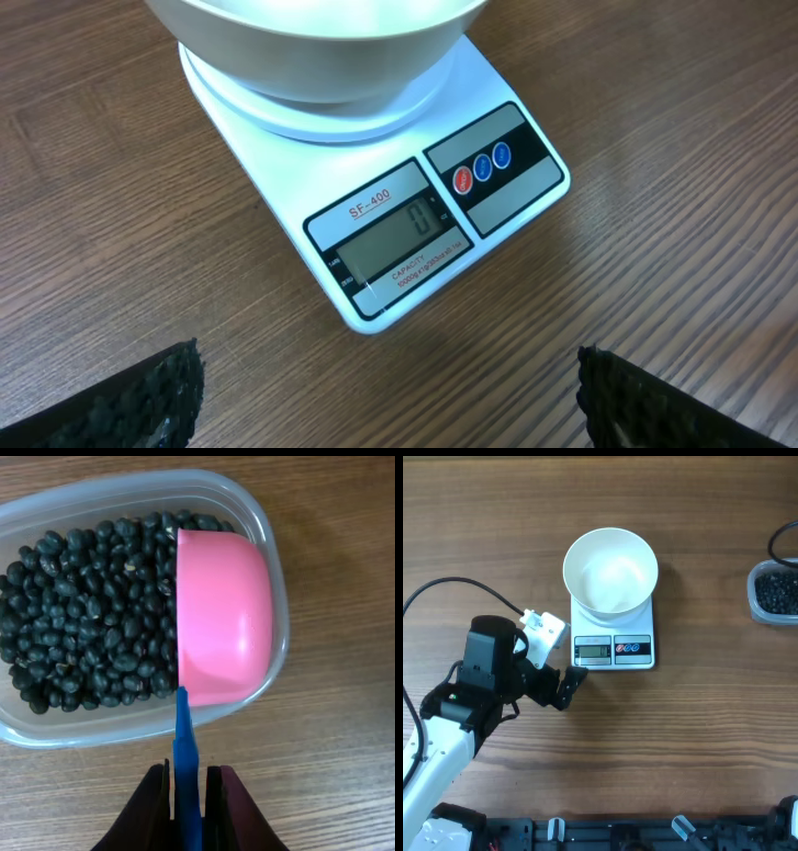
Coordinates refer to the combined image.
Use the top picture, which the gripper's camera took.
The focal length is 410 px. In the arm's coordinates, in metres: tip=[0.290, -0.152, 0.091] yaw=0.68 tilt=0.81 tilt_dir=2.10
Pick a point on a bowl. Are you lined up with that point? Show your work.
Bowl: at (312, 49)
Spot straight below the gripper: (361, 368)
Offset right in the image ≈ -0.027 m
Offset up in the image ≈ 0.096 m
Image right, in the arm's axes = (cos(yaw), sin(yaw)) = (cos(0.68), sin(0.68)) = (0.778, 0.629)
Image up, in the arm's axes = (-sin(yaw), cos(yaw)) = (-0.629, 0.778)
Move = offset right × image right + offset up × image up = -0.027 × (0.778, 0.629) + 0.096 × (-0.629, 0.778) = (-0.081, 0.058) m
New position = tip + move = (0.290, -0.152) + (-0.081, 0.058) = (0.209, -0.094) m
Distance to move = √((-0.081)² + 0.058²) = 0.100 m
Lined up (within 0.02 m)? 0.100 ≥ 0.02, so no
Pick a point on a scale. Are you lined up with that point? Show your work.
Scale: at (373, 213)
Spot straight below the gripper: (361, 368)
Offset right in the image ≈ 0.002 m
Offset up in the image ≈ 0.071 m
Image right, in the arm's axes = (cos(yaw), sin(yaw)) = (cos(0.68), sin(0.68)) = (0.778, 0.629)
Image up, in the arm's axes = (-sin(yaw), cos(yaw)) = (-0.629, 0.778)
Move = offset right × image right + offset up × image up = 0.002 × (0.778, 0.629) + 0.071 × (-0.629, 0.778) = (-0.043, 0.056) m
New position = tip + move = (0.290, -0.152) + (-0.043, 0.056) = (0.247, -0.096) m
Distance to move = √((-0.043)² + 0.056²) = 0.071 m
Lined up (within 0.02 m)? 0.071 ≥ 0.02, so no
